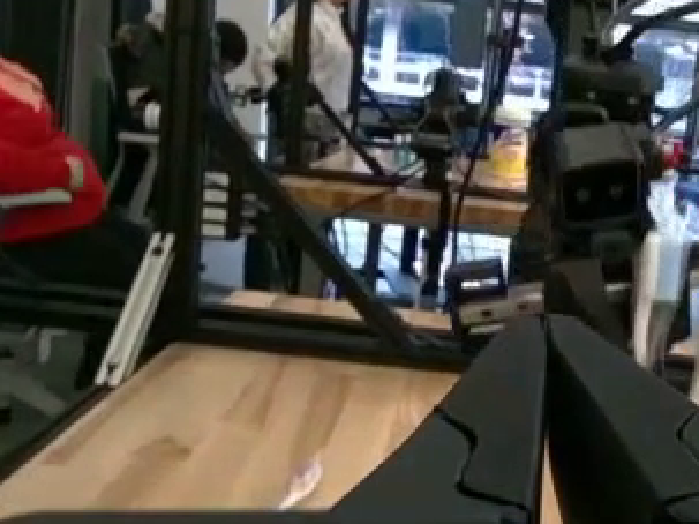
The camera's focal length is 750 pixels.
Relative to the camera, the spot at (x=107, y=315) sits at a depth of 30.9 inches.
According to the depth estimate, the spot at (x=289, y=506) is 19.7 inches from the camera.
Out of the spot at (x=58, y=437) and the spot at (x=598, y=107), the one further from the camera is the spot at (x=58, y=437).
